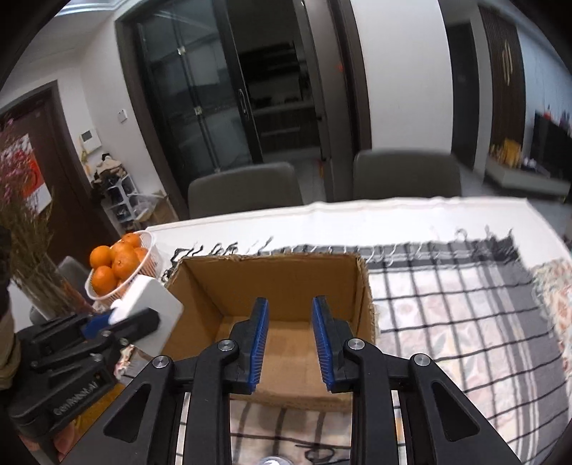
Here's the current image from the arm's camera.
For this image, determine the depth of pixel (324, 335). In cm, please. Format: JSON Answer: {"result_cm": 8.8}
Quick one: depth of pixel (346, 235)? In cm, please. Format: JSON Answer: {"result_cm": 47.7}
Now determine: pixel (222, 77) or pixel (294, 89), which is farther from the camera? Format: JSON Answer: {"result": "pixel (294, 89)"}
